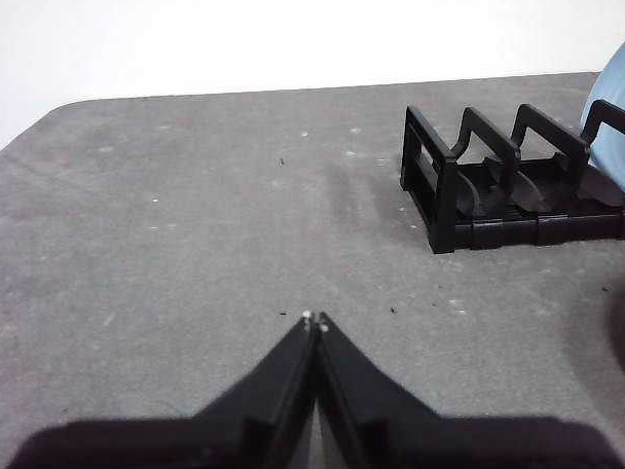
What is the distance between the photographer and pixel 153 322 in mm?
306

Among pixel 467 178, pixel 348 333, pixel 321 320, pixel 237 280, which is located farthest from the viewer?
pixel 467 178

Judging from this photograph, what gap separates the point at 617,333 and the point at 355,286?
0.538ft

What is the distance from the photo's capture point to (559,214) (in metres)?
0.361

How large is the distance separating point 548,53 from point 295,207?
0.574m

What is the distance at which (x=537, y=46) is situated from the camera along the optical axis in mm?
743

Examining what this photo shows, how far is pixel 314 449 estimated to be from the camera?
0.230m

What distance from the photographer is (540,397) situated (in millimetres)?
249

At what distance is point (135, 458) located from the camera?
5.2 cm

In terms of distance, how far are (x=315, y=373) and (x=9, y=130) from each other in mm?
824

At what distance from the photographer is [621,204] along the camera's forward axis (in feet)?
1.207

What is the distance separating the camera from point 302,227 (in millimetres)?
398

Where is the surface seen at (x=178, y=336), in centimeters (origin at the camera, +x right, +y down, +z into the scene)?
(-8.4, 6.4, 29.5)

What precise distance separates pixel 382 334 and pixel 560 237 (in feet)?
0.579

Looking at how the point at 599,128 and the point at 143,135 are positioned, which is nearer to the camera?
the point at 599,128

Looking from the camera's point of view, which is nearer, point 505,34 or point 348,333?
point 348,333

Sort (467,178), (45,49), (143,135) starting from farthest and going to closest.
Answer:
(45,49) > (143,135) > (467,178)

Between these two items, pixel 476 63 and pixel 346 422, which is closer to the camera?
pixel 346 422

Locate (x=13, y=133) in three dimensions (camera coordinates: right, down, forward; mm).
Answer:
(-477, -162, 753)

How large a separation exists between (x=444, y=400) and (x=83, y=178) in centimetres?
42.2

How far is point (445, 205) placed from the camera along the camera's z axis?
13.54 inches

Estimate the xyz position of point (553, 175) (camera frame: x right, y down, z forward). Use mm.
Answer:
(220, -54, 427)

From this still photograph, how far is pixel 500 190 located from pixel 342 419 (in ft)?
1.075
